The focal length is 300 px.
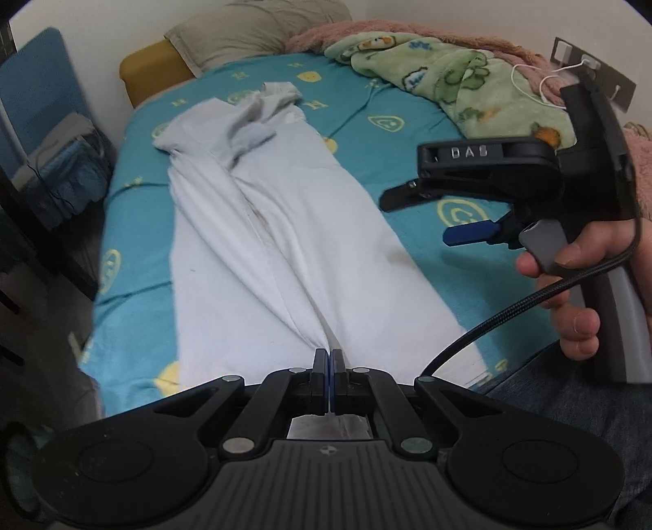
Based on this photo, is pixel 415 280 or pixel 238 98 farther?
pixel 238 98

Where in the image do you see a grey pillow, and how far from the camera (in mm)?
[253, 32], 749 mm

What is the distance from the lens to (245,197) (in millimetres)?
366

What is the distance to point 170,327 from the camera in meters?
0.291

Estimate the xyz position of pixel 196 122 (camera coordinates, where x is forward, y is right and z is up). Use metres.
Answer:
(0.472, -0.255, 0.305)

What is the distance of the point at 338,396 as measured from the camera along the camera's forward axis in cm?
10.1

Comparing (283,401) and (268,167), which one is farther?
(268,167)

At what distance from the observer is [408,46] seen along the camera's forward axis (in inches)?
23.37

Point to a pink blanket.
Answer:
(407, 30)

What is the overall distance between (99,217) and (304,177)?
3.624 ft

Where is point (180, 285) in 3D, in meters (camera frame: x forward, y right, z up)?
(0.309, -0.168, 0.000)

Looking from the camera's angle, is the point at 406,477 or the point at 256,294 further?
the point at 256,294

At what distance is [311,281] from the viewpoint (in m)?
0.295

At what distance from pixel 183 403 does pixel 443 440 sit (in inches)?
2.93

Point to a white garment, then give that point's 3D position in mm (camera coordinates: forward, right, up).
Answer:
(277,244), at (325, -59, 44)

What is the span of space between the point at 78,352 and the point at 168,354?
26.79 inches

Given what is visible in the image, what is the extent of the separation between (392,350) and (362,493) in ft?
0.712

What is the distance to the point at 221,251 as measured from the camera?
1.056ft

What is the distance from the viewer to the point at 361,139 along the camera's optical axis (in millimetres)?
481

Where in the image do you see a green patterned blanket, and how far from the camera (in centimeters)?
(448, 77), 51.9 centimeters

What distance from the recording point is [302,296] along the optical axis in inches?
10.85

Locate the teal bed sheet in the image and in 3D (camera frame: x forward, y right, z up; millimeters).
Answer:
[387, 122], at (555, 113, 333)
